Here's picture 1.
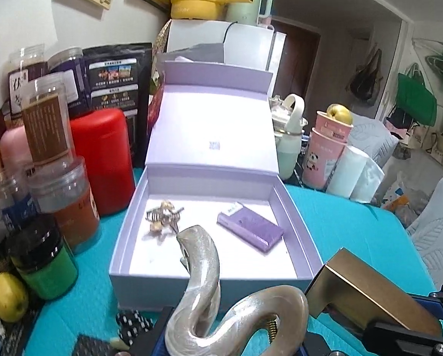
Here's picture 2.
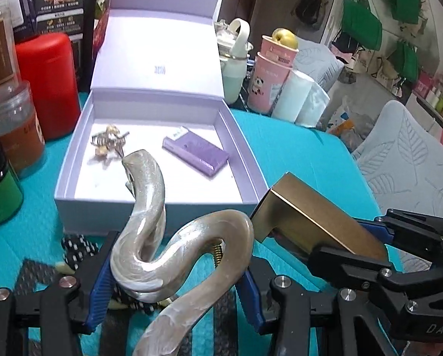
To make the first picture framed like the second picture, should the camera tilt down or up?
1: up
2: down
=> 2
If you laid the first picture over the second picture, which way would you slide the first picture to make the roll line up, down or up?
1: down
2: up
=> 2
